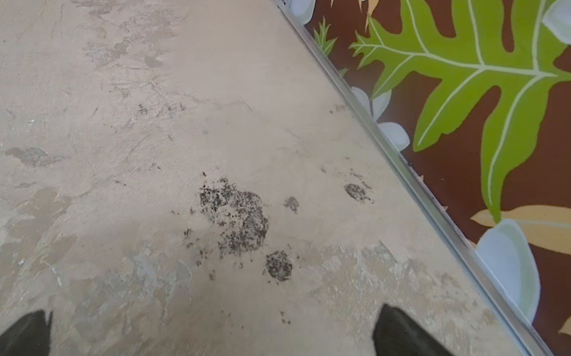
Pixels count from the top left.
**Give the depth of the spot at (132, 81) relative to the camera.
A: 0.186 m B: 0.285 m**
B

**how far away is the spot at (508, 330) from the camera in this shot
A: 0.277 m B: 0.174 m**
A

**I want the one farther from the camera, the spot at (92, 24) or the spot at (84, 218).
A: the spot at (84, 218) B: the spot at (92, 24)**
B

**between the spot at (295, 347) and the spot at (522, 148) which is further from camera
A: the spot at (522, 148) B: the spot at (295, 347)**
A

**Give an estimate of the distance between the spot at (295, 347) and the spot at (522, 148).
A: 0.241 m B: 0.169 m**
A

